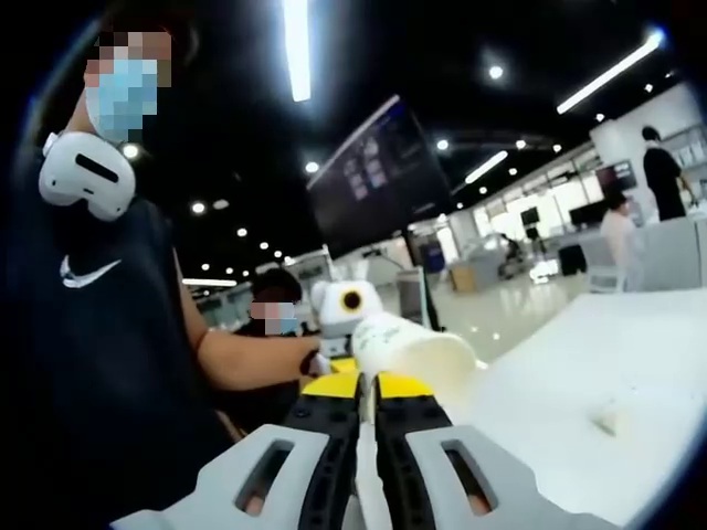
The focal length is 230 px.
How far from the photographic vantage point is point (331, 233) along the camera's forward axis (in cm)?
91.3

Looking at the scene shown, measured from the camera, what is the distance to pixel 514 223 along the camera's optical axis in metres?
4.861

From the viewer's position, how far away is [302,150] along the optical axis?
2526 millimetres

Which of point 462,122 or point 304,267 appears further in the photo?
point 304,267

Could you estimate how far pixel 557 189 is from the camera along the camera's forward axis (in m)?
3.886

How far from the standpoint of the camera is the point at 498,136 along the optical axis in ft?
9.698

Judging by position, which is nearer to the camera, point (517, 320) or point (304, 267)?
point (517, 320)

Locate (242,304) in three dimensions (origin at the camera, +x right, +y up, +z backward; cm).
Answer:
(-332.5, -96.7, -566.8)

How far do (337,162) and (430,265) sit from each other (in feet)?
18.607

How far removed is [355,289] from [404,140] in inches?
18.20

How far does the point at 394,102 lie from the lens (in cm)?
51.5

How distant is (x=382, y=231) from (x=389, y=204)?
0.287 ft

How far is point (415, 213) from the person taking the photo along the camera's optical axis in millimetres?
596

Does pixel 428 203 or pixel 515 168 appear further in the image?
pixel 515 168

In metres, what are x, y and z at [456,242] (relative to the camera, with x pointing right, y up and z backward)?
(2.415, 0.691, -5.859)

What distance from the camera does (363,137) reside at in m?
0.637

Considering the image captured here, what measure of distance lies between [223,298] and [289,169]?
176.47 inches
